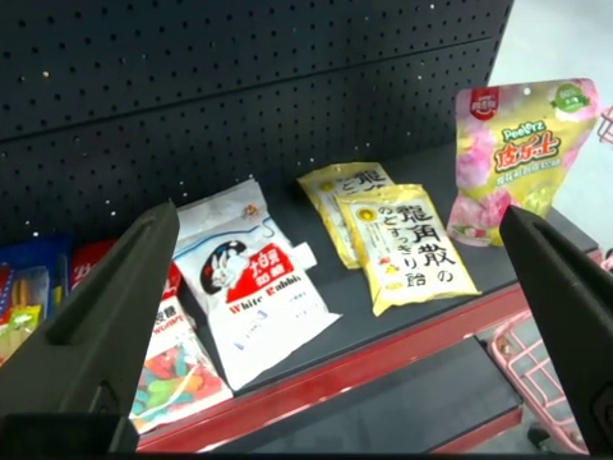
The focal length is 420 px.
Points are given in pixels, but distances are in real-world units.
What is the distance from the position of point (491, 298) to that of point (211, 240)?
340 millimetres

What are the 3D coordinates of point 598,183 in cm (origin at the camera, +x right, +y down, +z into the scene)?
(102.7, -16.4, 146.6)

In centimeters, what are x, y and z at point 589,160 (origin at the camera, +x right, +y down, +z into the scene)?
(105.1, -25.8, 155.1)

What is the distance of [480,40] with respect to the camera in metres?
0.61

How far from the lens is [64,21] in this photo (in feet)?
1.34

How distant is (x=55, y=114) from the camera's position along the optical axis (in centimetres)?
45.5

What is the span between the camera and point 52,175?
49.5 centimetres

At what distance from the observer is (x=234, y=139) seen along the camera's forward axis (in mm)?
560

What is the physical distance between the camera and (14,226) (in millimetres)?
514

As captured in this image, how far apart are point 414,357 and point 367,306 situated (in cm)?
8.1

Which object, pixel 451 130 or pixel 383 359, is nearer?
pixel 383 359

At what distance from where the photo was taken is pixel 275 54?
51.0 cm

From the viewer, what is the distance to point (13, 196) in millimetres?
491

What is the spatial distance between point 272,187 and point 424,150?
0.26m

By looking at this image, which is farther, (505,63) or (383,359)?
(505,63)

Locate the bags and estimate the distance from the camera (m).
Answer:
[415,243], 0.525 m

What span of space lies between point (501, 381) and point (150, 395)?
69.9 cm

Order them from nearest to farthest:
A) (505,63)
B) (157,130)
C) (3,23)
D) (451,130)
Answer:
1. (3,23)
2. (157,130)
3. (451,130)
4. (505,63)
